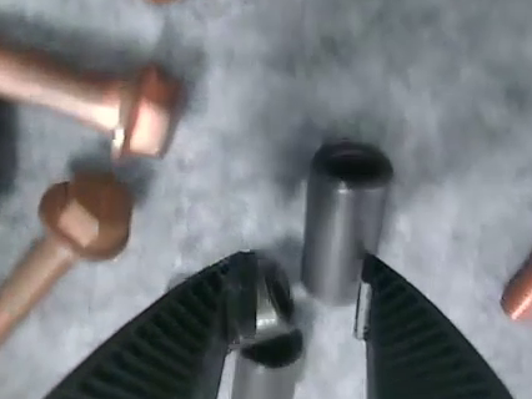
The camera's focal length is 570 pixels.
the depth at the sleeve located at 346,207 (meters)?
approx. 0.124 m
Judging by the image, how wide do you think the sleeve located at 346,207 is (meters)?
approx. 0.018 m
